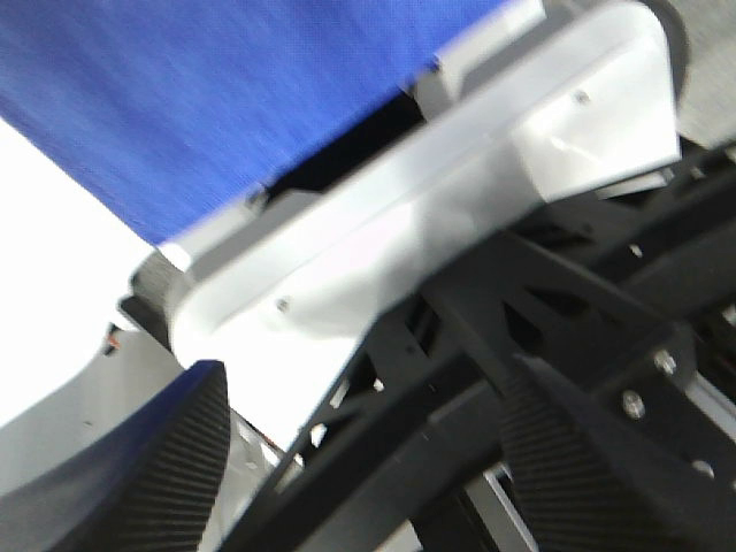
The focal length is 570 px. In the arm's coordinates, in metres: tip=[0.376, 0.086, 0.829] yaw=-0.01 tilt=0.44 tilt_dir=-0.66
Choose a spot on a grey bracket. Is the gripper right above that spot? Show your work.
Grey bracket: pixel (437, 230)
Where the gripper would land: (190, 32)
Gap right in the picture ≈ 0.174 m
Gap up in the picture ≈ -0.165 m
Picture right, in the arm's axes = (cos(yaw), sin(yaw)) = (cos(-0.01), sin(-0.01)) = (1.000, -0.010)
Picture up, in the arm's axes = (-sin(yaw), cos(yaw)) = (0.010, 1.000)
Move = gap right * picture right + gap up * picture up = 0.174 * (1.000, -0.010) + (-0.165) * (0.010, 1.000) = (0.172, -0.167) m
Target = tip + move = (0.376, 0.086) + (0.172, -0.167) = (0.548, -0.081) m
Distance to move = sqrt(0.172^2 + (-0.167)^2) = 0.240 m
Lined up (within 0.02 m)? 0.240 >= 0.02, so no
